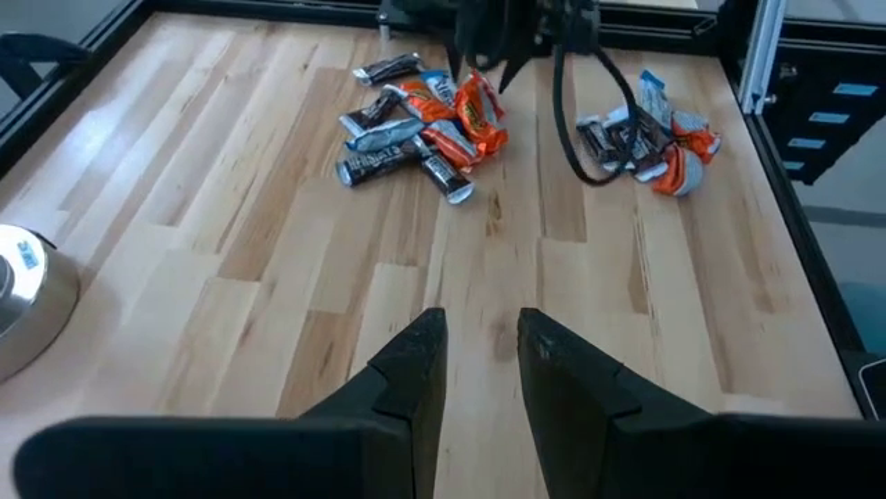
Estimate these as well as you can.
Can you estimate how long the orange-wrapped candy at pixel (478, 108) is? Use centimeters.
7.9
The orange-wrapped candy at pixel (478, 108) is how far from the camera? Use centimeters.
45.1
